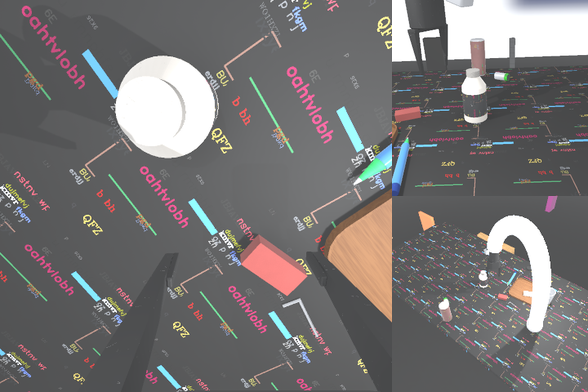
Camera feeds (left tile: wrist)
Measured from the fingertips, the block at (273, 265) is 13.1cm away.
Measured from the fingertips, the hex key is 19.5cm away.
